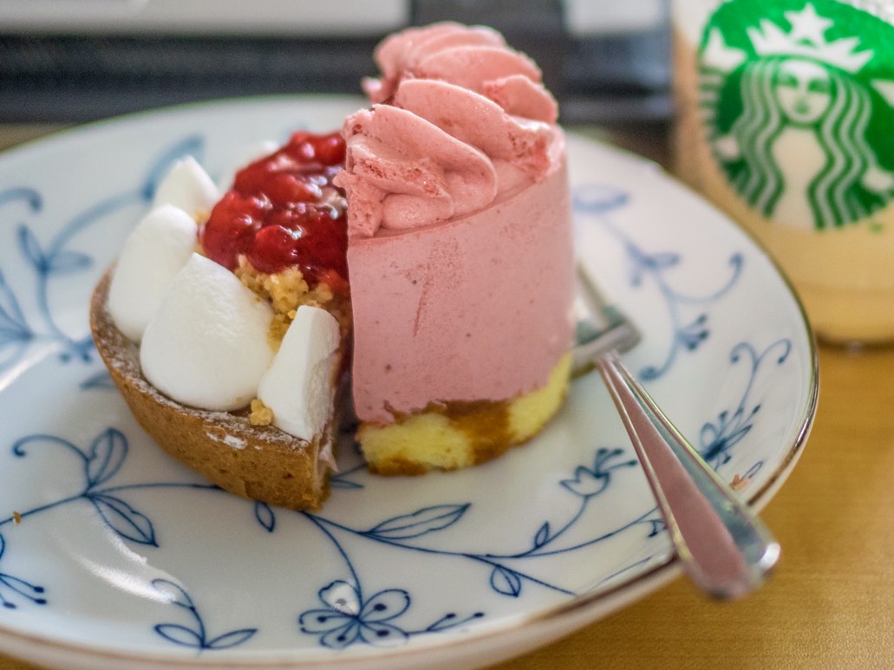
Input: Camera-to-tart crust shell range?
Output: 27.9 centimetres
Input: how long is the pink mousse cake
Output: 7.7 centimetres
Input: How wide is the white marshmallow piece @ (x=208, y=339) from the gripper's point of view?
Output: 2.2 centimetres
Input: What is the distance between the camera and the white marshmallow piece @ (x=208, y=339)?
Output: 28.1 centimetres
